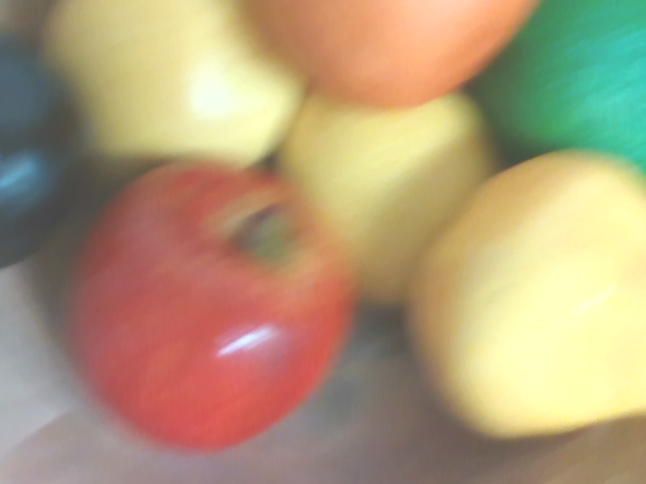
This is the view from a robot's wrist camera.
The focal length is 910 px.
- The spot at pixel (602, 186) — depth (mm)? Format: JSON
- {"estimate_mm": 242}
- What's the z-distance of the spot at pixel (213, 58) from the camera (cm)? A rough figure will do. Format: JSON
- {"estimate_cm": 25}
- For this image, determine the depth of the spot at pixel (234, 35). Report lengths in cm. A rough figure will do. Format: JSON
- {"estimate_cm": 25}
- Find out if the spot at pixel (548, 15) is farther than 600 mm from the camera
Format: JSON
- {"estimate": false}
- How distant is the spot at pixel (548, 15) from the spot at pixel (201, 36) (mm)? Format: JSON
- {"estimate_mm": 96}
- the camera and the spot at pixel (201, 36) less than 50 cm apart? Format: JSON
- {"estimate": true}
